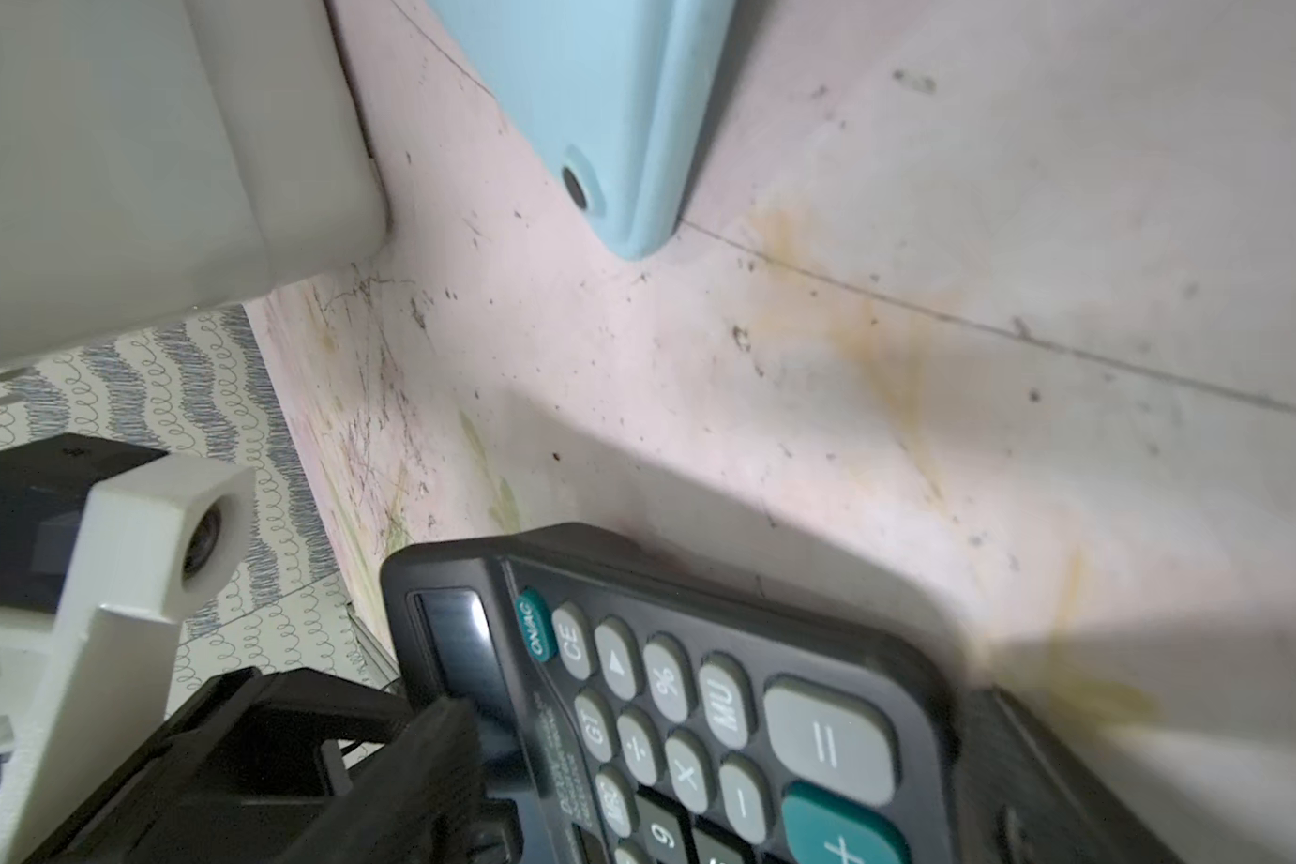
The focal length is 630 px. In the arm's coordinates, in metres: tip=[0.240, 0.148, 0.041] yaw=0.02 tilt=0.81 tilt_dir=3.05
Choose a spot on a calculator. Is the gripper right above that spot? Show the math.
Calculator: at (743, 779)
Where the gripper would land: (792, 662)
Offset right in the image ≈ -0.007 m
Offset up in the image ≈ -0.028 m
Image right, in the arm's axes = (cos(yaw), sin(yaw)) = (cos(0.02), sin(0.02)) = (1.000, 0.020)
Image up, in the arm's axes = (-sin(yaw), cos(yaw)) = (-0.020, 1.000)
Move = offset right * image right + offset up * image up = -0.007 * (1.000, 0.020) + (-0.028) * (-0.020, 1.000) = (-0.006, -0.028) m
New position = tip + move = (0.240, 0.148) + (-0.006, -0.028) = (0.234, 0.120) m
Distance to move = sqrt((-0.006)^2 + (-0.028)^2) = 0.029 m
Lined up (within 0.02 m)? 0.029 >= 0.02, so no
